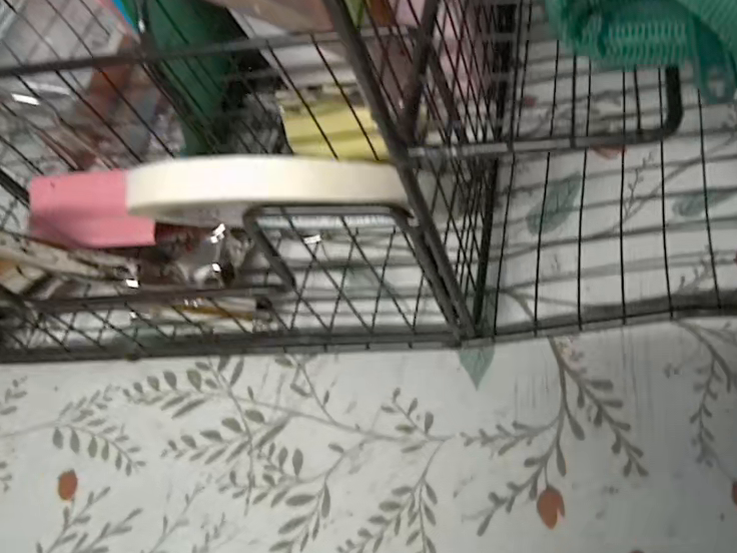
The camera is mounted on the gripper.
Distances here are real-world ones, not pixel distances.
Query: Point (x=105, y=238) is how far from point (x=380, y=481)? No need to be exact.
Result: About 129mm
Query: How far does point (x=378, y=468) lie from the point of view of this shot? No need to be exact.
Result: About 220mm
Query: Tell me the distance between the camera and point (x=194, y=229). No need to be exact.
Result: About 275mm
